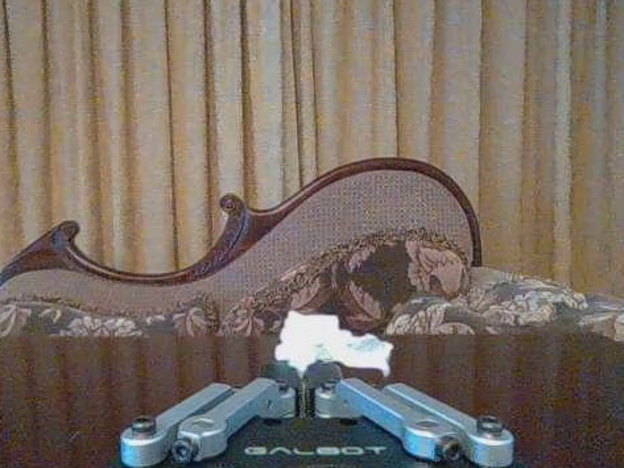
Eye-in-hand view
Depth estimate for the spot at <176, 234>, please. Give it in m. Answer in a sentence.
It's roughly 2.22 m from the lens.
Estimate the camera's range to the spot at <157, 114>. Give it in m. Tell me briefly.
2.17 m or so.
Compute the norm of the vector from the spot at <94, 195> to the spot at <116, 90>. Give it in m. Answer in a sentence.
I'd say 0.46 m.
